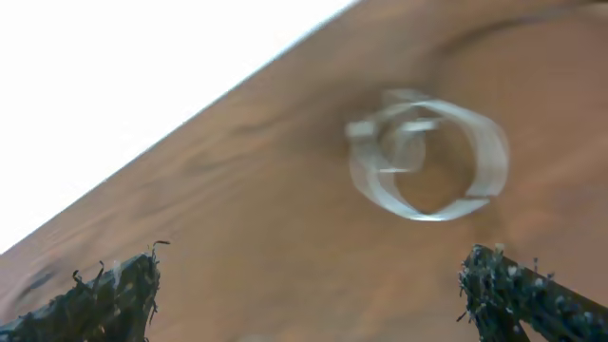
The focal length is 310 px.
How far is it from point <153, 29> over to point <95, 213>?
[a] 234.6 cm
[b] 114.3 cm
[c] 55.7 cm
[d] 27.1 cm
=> d
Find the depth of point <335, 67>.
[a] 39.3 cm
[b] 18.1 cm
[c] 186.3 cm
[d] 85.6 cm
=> a
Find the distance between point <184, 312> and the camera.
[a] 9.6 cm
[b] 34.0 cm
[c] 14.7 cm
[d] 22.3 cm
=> b
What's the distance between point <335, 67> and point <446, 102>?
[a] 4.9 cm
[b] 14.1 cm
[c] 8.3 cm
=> b
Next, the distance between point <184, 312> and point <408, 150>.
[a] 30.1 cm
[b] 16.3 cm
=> a
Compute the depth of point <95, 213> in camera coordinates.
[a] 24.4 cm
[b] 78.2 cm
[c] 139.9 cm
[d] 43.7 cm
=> d
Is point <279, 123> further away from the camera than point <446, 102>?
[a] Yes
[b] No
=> a
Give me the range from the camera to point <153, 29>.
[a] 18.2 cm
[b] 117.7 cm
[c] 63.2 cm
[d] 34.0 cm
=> d
